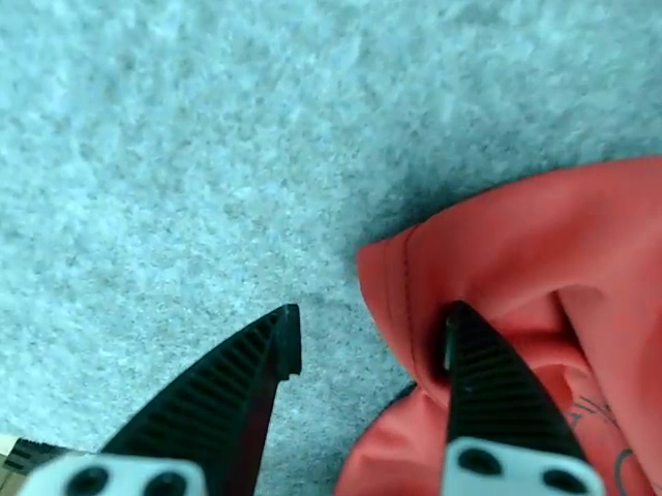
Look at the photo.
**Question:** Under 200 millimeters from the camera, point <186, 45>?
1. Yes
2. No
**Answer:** 1.

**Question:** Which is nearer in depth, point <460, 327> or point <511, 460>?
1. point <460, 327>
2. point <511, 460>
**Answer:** 2.

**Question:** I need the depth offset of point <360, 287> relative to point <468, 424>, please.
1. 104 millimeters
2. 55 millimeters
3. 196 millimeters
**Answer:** 2.

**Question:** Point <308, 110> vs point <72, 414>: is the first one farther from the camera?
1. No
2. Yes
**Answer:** 1.

